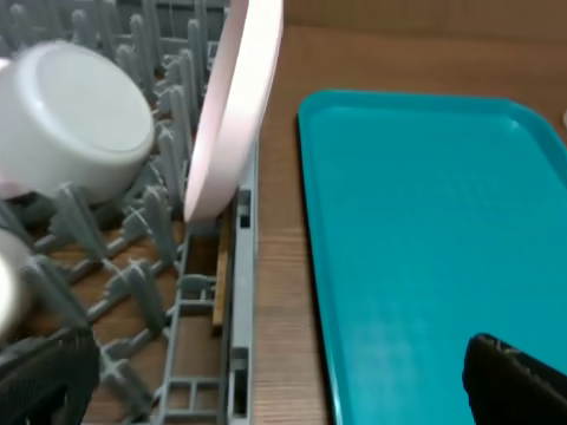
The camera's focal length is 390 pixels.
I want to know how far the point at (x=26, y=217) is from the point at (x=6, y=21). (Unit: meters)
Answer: 0.227 meters
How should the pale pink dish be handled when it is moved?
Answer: Grip it gently by the rim and lift it straight up to avoid chipping it.
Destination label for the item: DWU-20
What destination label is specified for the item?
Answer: DWU-20
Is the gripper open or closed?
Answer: The gripper is open, with its two dark fingers far apart.
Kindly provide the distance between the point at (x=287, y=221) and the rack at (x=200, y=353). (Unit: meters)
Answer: 0.135 meters
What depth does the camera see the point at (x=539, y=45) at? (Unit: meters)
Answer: 0.612 meters
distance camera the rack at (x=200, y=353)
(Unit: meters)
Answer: 0.260 meters
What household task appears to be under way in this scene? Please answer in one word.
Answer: Dishwashing
